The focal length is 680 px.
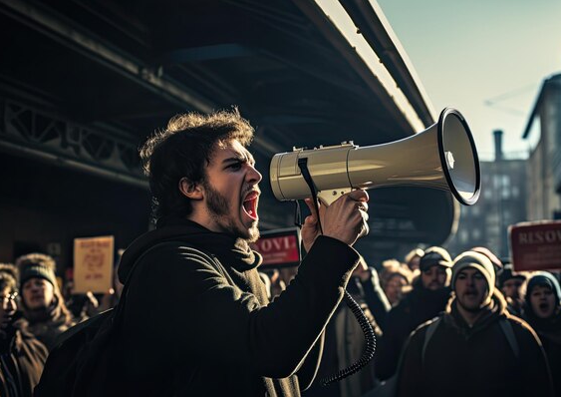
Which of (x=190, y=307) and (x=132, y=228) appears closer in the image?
(x=190, y=307)

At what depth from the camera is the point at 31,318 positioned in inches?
192

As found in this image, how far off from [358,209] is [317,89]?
17.4 ft

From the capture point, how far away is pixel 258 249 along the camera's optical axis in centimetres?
685

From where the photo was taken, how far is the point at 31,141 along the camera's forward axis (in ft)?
22.7

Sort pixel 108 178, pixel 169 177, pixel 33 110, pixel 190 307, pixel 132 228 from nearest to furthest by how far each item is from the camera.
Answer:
1. pixel 190 307
2. pixel 169 177
3. pixel 33 110
4. pixel 108 178
5. pixel 132 228

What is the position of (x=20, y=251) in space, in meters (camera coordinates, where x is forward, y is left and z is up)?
(9.73, 3.73, -0.76)

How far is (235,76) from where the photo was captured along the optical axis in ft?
22.9

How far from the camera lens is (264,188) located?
428 inches

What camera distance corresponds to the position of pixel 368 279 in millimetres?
6762

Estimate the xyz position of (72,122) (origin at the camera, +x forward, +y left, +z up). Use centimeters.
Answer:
(760, 233, 85)

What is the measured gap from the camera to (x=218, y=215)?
75.7 inches

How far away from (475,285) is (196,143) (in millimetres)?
2959

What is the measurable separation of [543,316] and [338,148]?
13.4ft

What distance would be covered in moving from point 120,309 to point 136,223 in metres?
9.77

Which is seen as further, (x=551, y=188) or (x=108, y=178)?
(x=551, y=188)

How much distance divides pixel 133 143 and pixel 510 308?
5.32 metres

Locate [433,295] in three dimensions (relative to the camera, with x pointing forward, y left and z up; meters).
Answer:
(5.67, -1.29, -0.82)

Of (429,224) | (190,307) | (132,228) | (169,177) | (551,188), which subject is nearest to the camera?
(190,307)

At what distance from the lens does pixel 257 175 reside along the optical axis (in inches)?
77.9

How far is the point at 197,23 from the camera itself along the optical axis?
5.46 metres

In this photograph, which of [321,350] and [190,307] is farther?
[321,350]

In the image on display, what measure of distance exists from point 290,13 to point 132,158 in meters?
4.86
